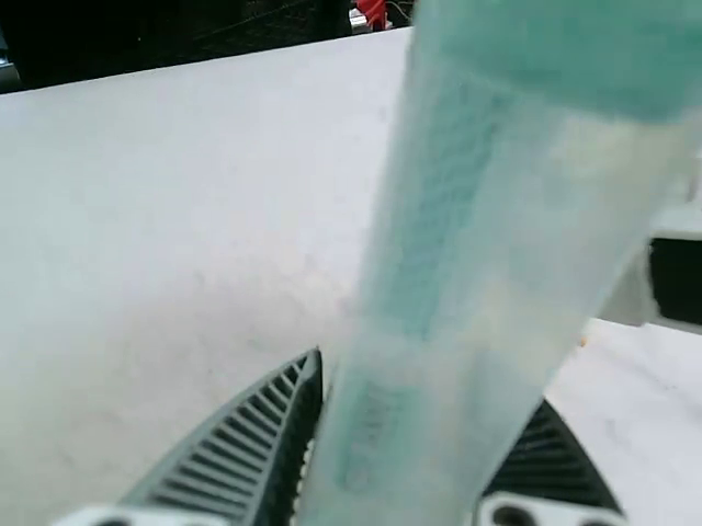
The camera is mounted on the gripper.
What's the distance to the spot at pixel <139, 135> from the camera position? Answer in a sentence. The camera is separated from the spot at pixel <139, 135> by 37.7 centimetres.
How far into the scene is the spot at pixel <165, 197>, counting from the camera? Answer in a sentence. The depth of the spot at pixel <165, 197> is 33.7 centimetres.
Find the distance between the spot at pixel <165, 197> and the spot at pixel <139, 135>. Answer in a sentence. The distance separating the spot at pixel <165, 197> and the spot at pixel <139, 135> is roughly 7.4 centimetres.
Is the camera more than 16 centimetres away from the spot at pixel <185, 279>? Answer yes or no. yes
